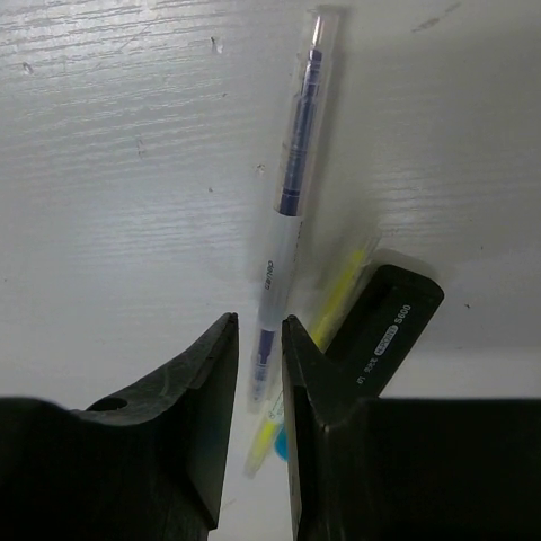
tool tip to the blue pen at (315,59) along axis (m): 0.033
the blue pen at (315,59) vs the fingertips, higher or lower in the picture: higher
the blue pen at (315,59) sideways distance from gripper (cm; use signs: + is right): +1.6
